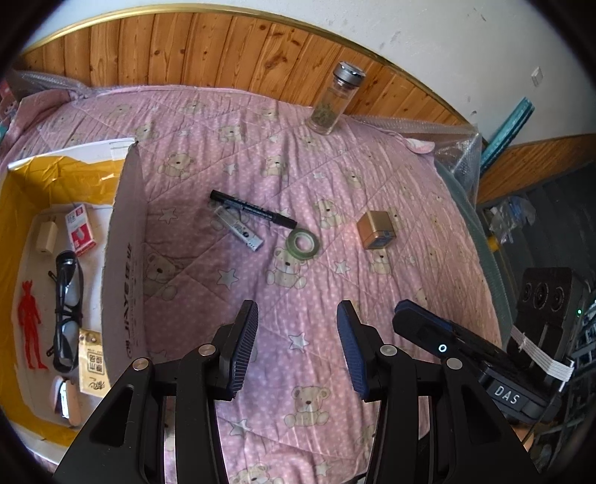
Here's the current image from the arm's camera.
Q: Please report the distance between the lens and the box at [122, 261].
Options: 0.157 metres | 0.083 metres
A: 0.157 metres
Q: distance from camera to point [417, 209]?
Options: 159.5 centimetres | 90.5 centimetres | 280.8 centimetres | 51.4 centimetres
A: 51.4 centimetres
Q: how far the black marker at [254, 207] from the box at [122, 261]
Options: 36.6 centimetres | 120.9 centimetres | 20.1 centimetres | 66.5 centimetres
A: 20.1 centimetres
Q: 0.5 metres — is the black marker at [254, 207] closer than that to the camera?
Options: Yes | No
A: Yes
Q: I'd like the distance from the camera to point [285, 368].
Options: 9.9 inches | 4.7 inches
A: 9.9 inches
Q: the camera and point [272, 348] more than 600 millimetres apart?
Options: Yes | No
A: No
